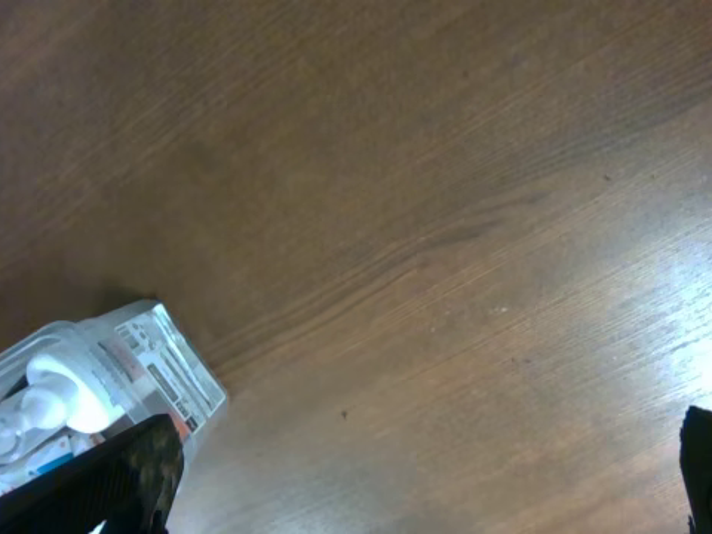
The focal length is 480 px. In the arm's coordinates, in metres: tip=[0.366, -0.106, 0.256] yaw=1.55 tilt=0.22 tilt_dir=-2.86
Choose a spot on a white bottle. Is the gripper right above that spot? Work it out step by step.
White bottle: pixel (66, 399)
Spot straight below the gripper: (439, 236)
Offset right in the picture ≈ -0.219 m
Offset up in the picture ≈ -0.085 m
Picture right, in the arm's axes = (cos(yaw), sin(yaw)) = (cos(1.55), sin(1.55)) = (0.021, 1.000)
Picture up, in the arm's axes = (-sin(yaw), cos(yaw)) = (-1.000, 0.021)
Move = offset right × picture right + offset up × picture up = -0.219 × (0.021, 1.000) + (-0.085) × (-1.000, 0.021) = (0.080, -0.221) m
New position = tip + move = (0.366, -0.106) + (0.080, -0.221) = (0.446, -0.327) m
Distance to move = √(0.080² + (-0.221)²) = 0.235 m
Lined up (within 0.02 m)? 0.235 ≥ 0.02, so no
